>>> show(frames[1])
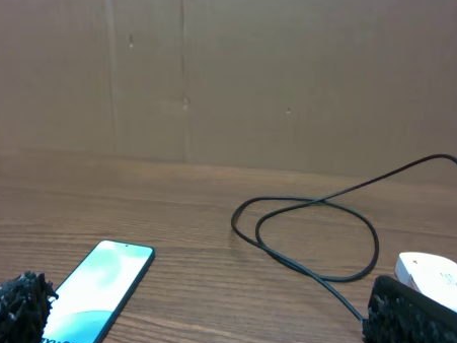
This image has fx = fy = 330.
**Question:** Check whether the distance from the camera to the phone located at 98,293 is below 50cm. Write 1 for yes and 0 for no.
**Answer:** 1

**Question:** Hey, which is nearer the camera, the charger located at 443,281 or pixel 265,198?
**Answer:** The charger located at 443,281

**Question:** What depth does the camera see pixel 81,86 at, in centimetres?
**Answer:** Approx. 63.2cm

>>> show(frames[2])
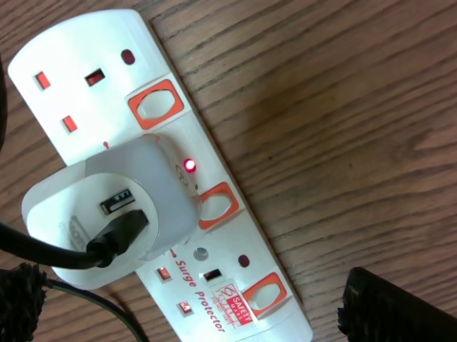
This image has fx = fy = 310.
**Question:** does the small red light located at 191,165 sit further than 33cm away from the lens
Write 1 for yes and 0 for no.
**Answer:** 0

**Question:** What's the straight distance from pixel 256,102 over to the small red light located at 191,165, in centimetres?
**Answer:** Approx. 4.9cm

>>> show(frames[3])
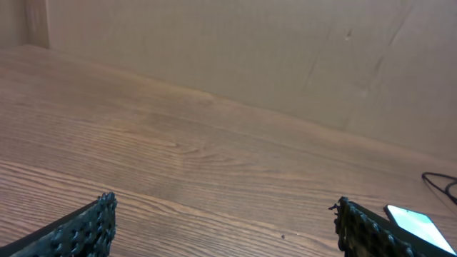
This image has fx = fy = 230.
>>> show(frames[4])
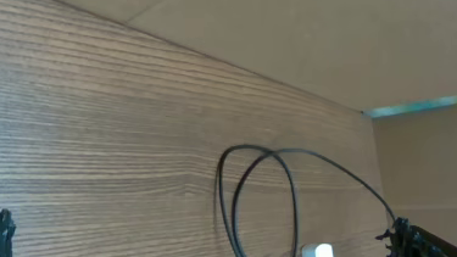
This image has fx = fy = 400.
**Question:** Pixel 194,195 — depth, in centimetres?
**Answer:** Approx. 44.8cm

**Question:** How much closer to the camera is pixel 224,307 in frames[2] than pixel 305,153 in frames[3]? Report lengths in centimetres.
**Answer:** 30.8cm

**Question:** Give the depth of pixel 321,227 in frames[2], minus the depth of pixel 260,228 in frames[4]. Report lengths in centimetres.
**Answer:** -35.9cm

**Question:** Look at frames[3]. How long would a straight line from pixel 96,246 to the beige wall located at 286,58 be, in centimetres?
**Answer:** Approx. 54.8cm

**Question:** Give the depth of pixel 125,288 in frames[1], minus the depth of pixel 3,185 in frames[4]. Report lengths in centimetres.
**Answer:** 5.0cm

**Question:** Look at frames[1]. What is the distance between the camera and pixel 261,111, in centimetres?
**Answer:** Approx. 59.7cm

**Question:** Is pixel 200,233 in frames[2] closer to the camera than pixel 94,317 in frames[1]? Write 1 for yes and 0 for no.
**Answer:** 1

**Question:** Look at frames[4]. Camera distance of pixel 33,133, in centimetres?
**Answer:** Approx. 31.3cm

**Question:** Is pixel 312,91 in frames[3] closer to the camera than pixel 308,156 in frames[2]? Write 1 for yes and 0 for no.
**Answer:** 0

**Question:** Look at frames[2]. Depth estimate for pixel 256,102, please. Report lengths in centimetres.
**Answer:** Approx. 16.0cm

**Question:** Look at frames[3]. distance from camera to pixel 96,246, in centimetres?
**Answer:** Approx. 8.4cm

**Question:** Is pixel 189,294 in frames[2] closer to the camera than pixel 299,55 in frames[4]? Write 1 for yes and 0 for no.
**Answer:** 1

